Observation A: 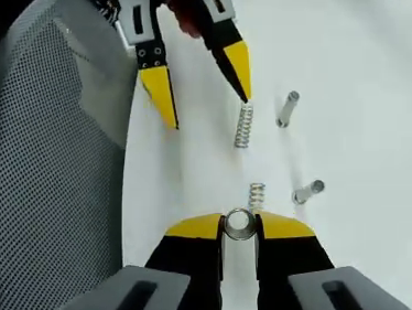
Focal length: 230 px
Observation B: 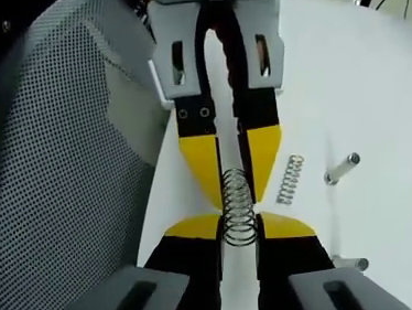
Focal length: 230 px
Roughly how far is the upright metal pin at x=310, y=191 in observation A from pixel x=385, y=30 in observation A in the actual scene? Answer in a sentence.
In the real scene, the upright metal pin at x=310, y=191 in observation A and pixel x=385, y=30 in observation A are separated by 405 mm, point to point.
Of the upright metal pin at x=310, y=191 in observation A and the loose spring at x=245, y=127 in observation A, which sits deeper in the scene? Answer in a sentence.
Ranking the upright metal pin at x=310, y=191 in observation A and the loose spring at x=245, y=127 in observation A by depth, the farther comes out as the loose spring.
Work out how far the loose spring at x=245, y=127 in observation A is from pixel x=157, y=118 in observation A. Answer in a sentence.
The loose spring at x=245, y=127 in observation A and pixel x=157, y=118 in observation A sit about 110 mm from each other.
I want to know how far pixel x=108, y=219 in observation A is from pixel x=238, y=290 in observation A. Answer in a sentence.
Taking depth into account, pixel x=108, y=219 in observation A and pixel x=238, y=290 in observation A are 167 mm apart.
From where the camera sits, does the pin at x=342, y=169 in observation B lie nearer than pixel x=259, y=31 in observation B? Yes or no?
No.
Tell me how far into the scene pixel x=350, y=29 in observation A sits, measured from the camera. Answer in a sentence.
Pixel x=350, y=29 in observation A lies at roughly 322 mm from the camera.
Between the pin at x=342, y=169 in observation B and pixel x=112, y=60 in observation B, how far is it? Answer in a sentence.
The straight-line distance between pixel x=112, y=60 in observation B and the pin at x=342, y=169 in observation B is 257 mm.
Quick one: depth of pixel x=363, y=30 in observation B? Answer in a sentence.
From where the picture was taken, pixel x=363, y=30 in observation B is about 316 mm away.
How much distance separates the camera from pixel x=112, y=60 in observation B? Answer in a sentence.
Looking through the camera, pixel x=112, y=60 in observation B is about 221 mm away.
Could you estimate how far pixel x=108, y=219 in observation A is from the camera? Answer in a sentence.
The range from the camera to pixel x=108, y=219 in observation A is 261 mm.
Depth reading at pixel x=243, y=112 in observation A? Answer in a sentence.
Pixel x=243, y=112 in observation A appears at a camera distance of 273 mm.
